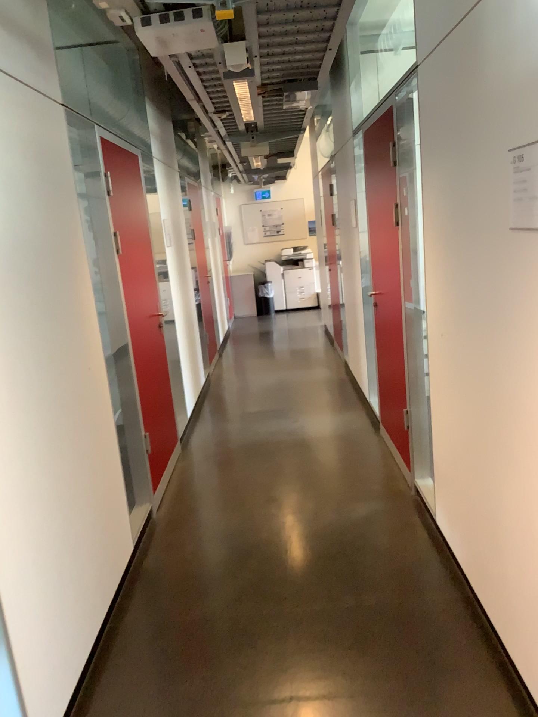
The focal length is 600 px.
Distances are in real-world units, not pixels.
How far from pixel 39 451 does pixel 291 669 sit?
1186mm

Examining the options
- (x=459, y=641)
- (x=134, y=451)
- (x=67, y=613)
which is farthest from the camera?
(x=134, y=451)

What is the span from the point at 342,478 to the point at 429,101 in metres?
2.23

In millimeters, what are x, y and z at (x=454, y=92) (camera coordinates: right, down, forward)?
(637, -884, 2049)

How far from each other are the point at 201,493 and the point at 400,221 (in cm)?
200

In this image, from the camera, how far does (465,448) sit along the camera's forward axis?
2.24 metres

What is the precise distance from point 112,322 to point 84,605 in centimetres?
135

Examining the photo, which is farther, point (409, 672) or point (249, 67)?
point (249, 67)

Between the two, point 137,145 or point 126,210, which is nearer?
point 126,210

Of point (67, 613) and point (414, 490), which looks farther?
point (414, 490)

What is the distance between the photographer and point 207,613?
8.25 feet

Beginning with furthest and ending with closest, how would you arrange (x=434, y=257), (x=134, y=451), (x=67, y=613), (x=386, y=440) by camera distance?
(x=386, y=440) > (x=134, y=451) > (x=434, y=257) > (x=67, y=613)

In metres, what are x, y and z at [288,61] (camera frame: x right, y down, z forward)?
(0.10, -1.34, 2.78)

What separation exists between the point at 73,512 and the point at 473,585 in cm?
151

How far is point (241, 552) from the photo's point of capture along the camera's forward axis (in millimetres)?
2988

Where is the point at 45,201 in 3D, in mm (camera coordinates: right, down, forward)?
(-810, -541, 2174)

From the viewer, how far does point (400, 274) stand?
3.23 m

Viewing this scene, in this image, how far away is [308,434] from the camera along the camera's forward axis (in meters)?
4.54

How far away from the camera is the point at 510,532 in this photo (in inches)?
75.9

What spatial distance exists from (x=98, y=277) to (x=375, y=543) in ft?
6.16

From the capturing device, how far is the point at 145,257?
3898 millimetres

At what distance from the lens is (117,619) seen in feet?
8.34

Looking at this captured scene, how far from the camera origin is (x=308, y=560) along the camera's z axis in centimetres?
285
